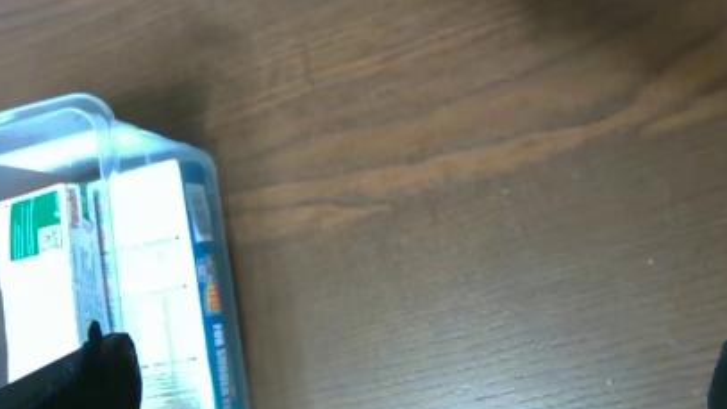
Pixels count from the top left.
* **sideways move to the container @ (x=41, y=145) (cm):** 20.0 to the left
* **remaining end effector advance to the container (cm):** 20.4
